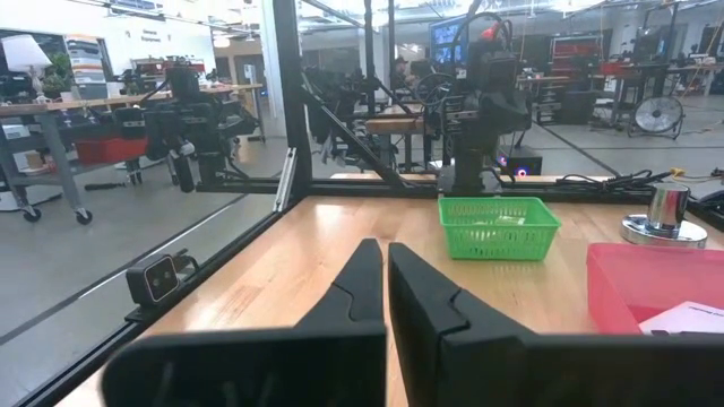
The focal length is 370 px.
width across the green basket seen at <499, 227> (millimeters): 140
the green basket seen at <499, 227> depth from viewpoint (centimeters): 48
